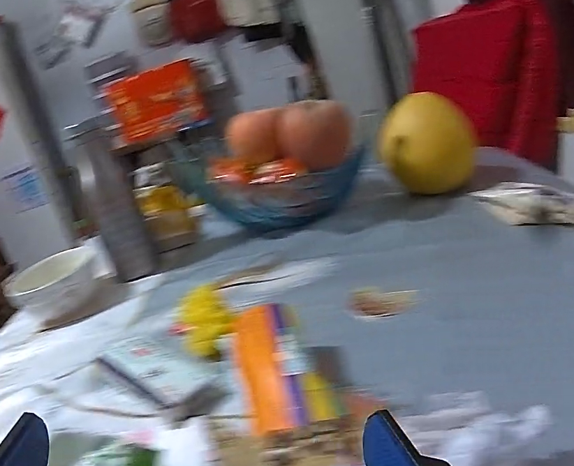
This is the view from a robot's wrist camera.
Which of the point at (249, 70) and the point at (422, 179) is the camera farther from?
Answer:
The point at (249, 70)
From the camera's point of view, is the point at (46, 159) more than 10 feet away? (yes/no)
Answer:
No
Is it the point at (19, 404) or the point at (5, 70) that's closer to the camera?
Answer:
The point at (19, 404)
